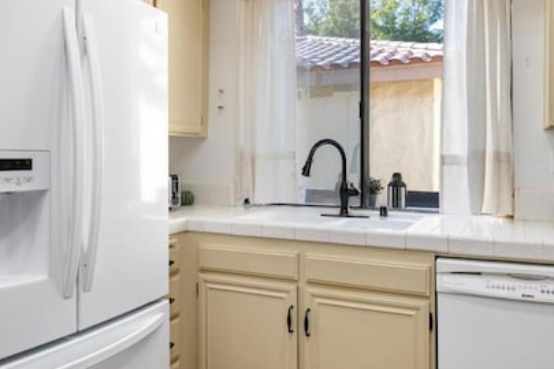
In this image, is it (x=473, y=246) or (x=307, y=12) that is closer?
(x=473, y=246)

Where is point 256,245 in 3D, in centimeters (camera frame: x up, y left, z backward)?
(-26, 9, -225)

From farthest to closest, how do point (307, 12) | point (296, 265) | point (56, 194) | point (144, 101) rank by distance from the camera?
point (307, 12) > point (296, 265) > point (144, 101) > point (56, 194)

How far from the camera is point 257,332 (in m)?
2.26

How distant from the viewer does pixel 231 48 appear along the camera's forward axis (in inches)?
119

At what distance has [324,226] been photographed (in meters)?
2.13

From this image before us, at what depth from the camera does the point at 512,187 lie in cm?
236

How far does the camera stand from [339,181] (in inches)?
114

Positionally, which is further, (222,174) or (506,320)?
(222,174)

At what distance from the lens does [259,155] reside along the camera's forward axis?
2959 millimetres

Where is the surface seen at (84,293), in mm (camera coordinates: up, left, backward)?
(-288, 514, -1391)

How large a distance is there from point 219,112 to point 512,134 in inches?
63.0

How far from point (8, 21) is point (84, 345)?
2.77ft

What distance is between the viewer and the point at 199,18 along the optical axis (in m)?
2.93

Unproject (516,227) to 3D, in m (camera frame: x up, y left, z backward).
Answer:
(-0.17, -0.96, -2.10)

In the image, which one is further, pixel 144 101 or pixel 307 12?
pixel 307 12

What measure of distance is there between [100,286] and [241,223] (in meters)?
0.89

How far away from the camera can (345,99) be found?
9.37ft

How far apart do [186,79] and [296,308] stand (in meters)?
1.39

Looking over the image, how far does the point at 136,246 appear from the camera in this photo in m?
1.57

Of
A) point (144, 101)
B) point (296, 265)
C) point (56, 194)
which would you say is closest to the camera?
point (56, 194)

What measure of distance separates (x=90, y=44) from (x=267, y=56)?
1.67 meters

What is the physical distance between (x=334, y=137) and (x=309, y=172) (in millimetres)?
250
